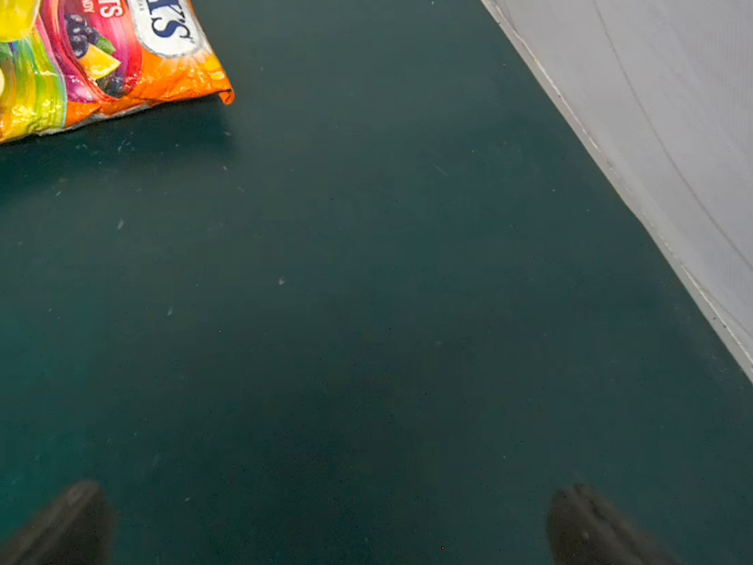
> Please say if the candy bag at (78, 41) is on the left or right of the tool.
left
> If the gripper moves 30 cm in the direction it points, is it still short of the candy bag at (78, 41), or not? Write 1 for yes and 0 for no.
0
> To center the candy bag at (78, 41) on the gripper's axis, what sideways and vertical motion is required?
left: 13.4 cm, up: 7.1 cm
